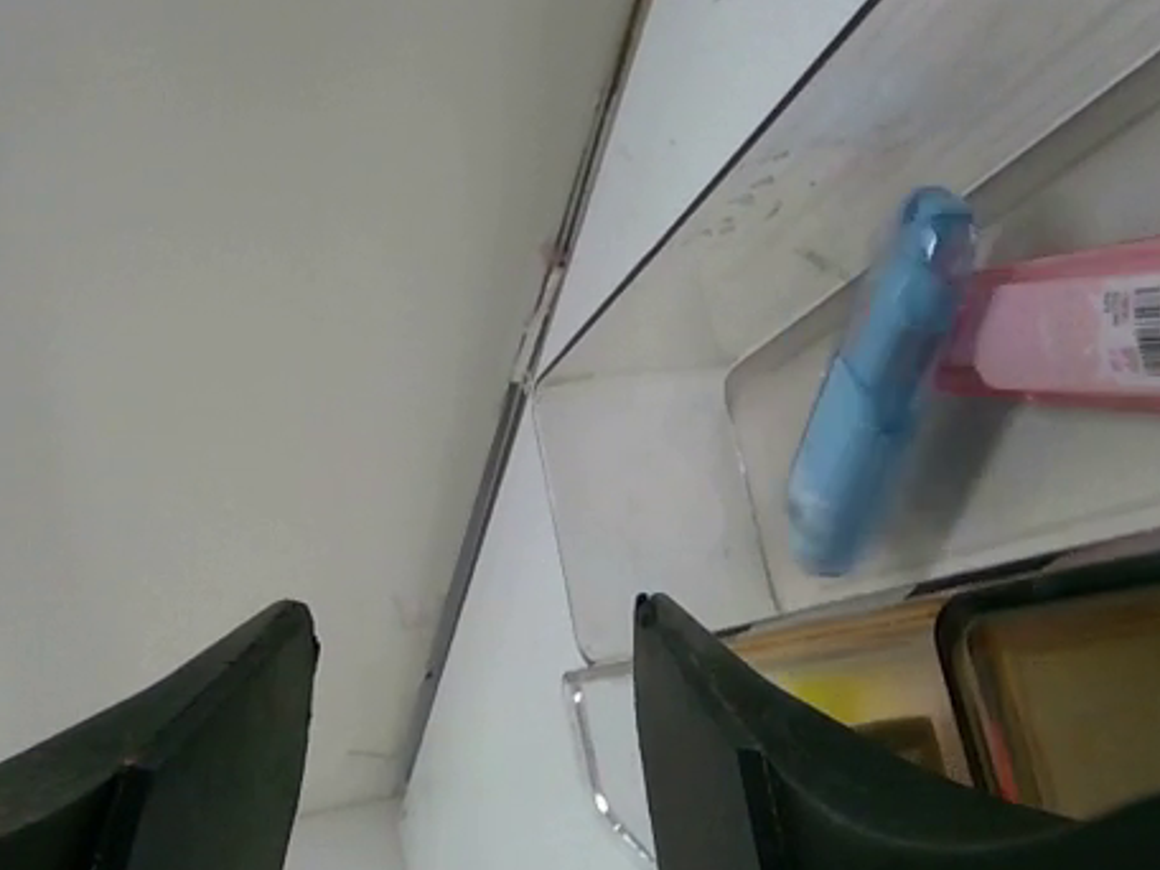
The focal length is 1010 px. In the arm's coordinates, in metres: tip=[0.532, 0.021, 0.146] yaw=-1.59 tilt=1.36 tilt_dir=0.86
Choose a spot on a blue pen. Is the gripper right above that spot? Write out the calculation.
Blue pen: pixel (868, 403)
Spot straight below the gripper: (1074, 554)
Error right in the image ≈ -0.028 m
Error up in the image ≈ 0.024 m
Image right, in the arm's axes = (cos(yaw), sin(yaw)) = (cos(-1.59), sin(-1.59)) = (-0.019, -1.000)
Image up, in the arm's axes = (-sin(yaw), cos(yaw)) = (1.000, -0.019)
Move = error right · image right + error up · image up = -0.028 · (-0.019, -1.000) + 0.024 · (1.000, -0.019) = (0.025, 0.028) m
New position = tip + move = (0.532, 0.021) + (0.025, 0.028) = (0.557, 0.049) m
Distance to move = √(0.025² + 0.028²) = 0.038 m
Lined up (within 0.02 m)? 0.038 ≥ 0.02, so no
